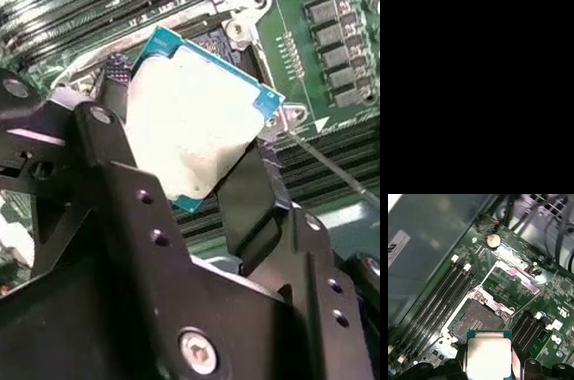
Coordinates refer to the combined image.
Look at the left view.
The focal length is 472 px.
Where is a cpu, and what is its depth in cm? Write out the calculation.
Location: (192, 121)
Edges: (128, 88), (240, 156)
Size in pixels = sqrt((240 - 128)^2 + (156 - 88)^2) = 131 px
Actual size: about 4.2 cm
Distance = focal length * actual size / size in pixels = 472 * 4.2 / 131 = 15.1 cm
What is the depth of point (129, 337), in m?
0.065
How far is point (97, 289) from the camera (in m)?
0.071
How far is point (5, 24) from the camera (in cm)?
19.4
